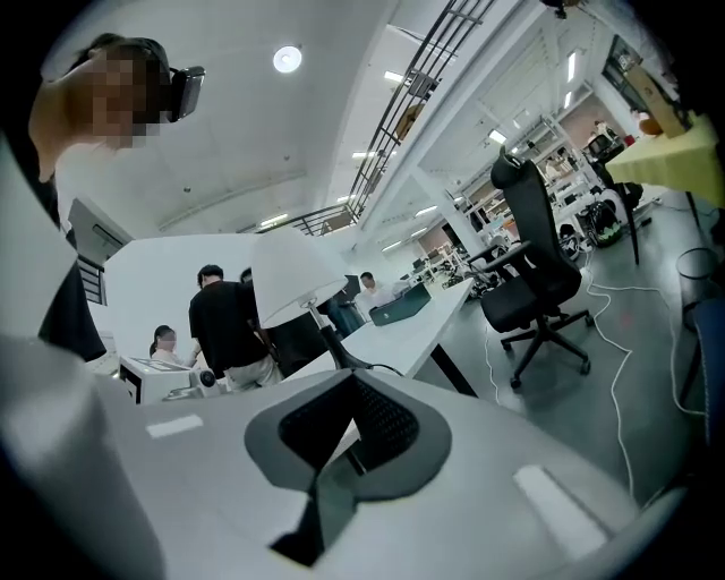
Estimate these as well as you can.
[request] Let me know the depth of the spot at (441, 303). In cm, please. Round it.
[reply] 52 cm
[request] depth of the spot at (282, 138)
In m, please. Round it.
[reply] 3.72 m
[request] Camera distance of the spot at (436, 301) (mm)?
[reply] 570 mm
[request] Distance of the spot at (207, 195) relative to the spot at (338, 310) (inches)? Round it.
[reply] 238 in
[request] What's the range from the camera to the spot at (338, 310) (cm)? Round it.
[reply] 143 cm
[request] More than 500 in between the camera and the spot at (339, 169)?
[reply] no
